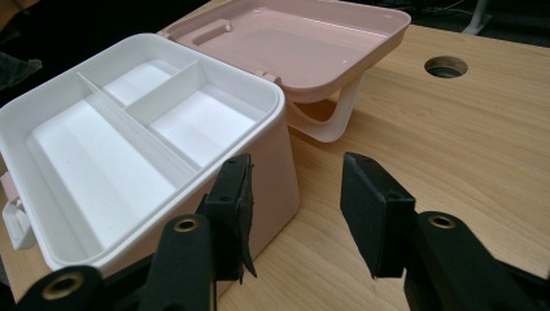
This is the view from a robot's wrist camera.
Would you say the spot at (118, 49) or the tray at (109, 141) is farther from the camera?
the spot at (118, 49)
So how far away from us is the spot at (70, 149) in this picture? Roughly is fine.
23 centimeters
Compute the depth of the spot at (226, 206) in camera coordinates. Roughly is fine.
7 centimeters
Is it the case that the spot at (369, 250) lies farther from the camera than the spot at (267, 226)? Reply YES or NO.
NO
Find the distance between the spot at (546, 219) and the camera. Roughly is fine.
22 centimeters
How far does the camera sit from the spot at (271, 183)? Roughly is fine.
21 centimeters
